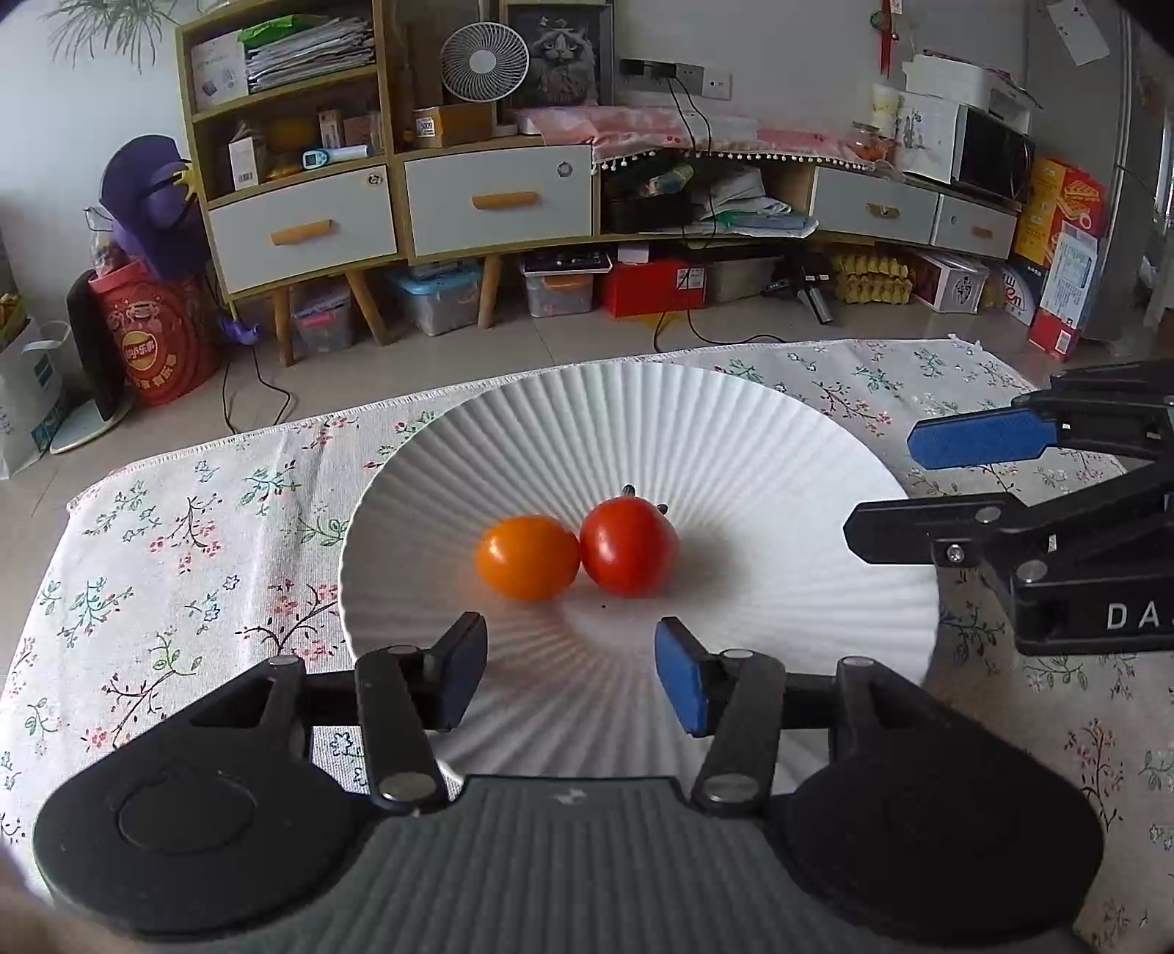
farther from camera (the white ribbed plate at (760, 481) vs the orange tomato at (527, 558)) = white ribbed plate
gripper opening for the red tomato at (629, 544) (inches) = 1.3
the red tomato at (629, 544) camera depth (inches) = 7.2
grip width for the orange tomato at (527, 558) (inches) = 1.4
